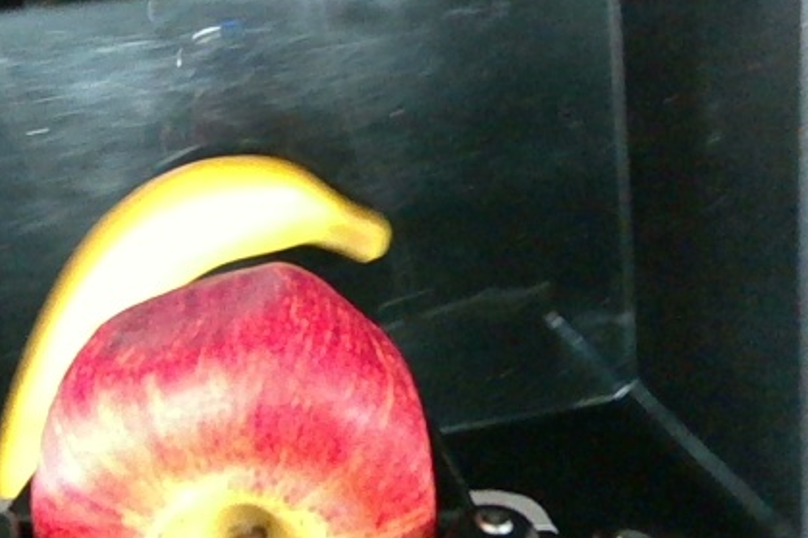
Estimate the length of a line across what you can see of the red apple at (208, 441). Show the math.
True span ≈ 5.9 cm
Edge pixels: (43, 441), (427, 441)
Span in the image = 427 − 43 = 384 px
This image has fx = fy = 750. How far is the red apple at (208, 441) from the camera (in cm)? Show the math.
Depth = focal length × true span / span in the image = 750 × 5.9 / 384 = 11.5 cm
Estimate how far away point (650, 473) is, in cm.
29.1
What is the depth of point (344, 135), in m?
0.301
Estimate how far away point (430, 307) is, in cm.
32.1
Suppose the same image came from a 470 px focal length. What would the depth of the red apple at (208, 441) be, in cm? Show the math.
Depth = focal length × true span / span in the image = 470 × 5.9 / 384 = 7.2 cm
